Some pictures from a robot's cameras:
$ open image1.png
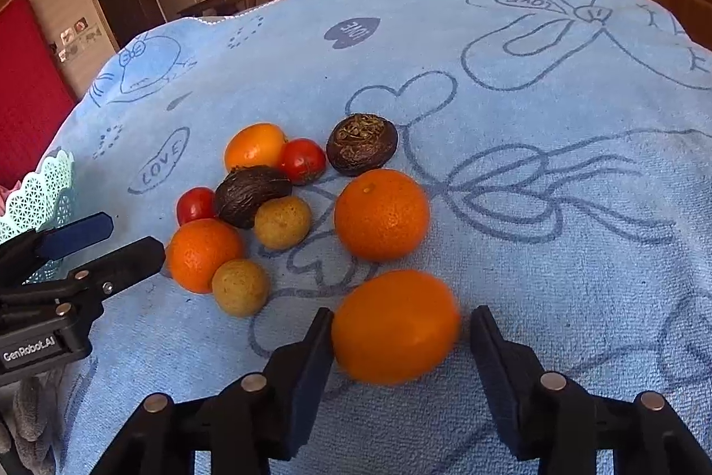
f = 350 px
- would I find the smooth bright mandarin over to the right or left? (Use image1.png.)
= left
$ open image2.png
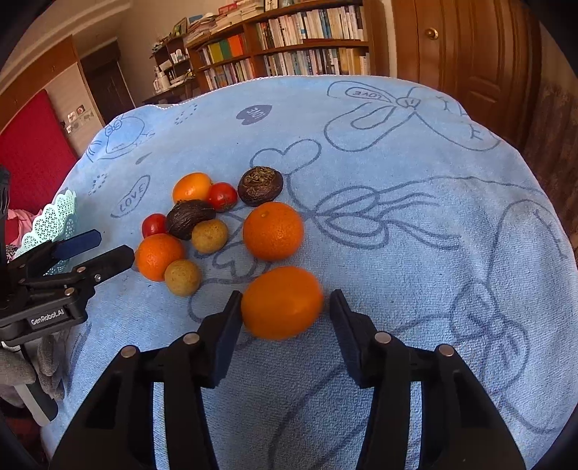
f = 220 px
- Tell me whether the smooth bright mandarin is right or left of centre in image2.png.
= left
